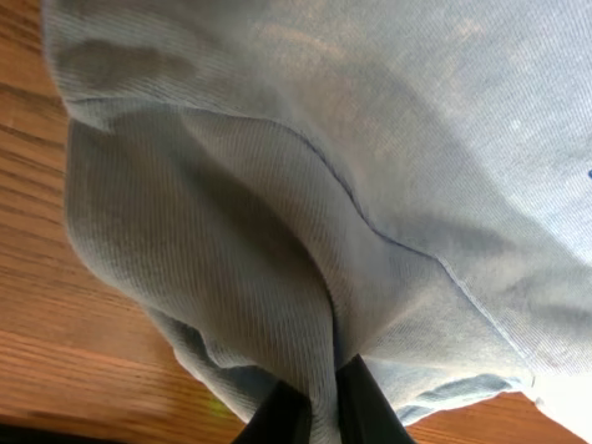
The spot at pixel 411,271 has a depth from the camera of 140 millimeters.
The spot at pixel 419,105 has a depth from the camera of 105 millimeters.
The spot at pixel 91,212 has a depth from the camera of 112 millimeters.
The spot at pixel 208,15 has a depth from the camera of 93 millimeters.
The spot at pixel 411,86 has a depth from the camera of 102 millimeters.
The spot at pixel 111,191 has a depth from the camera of 111 millimeters.
